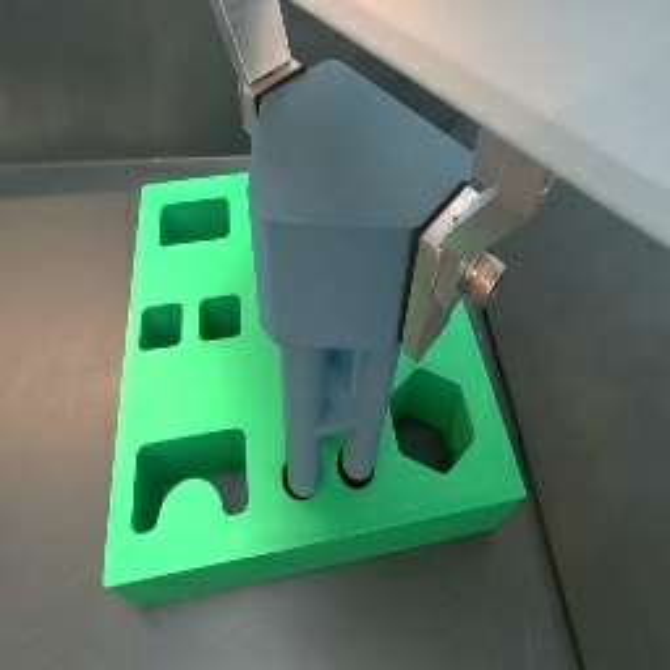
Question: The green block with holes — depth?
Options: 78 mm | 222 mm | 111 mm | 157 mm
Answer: 222 mm

